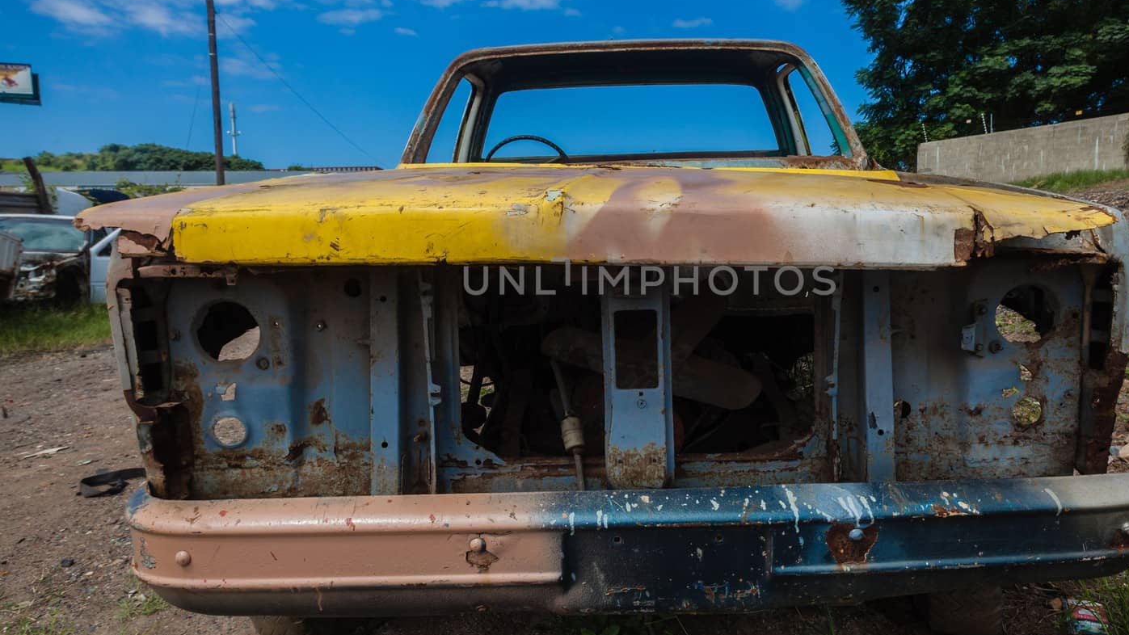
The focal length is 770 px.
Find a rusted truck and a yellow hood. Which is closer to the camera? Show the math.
Rusted truck: pixel (624, 367), depth: about 155.5 cm
Yellow hood: pixel (591, 218), depth: about 133.4 cm
Depths: 133.4 < 155.5
Closer to the camera: yellow hood
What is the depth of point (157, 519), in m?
1.410
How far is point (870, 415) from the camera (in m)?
1.557
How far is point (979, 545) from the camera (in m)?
1.435
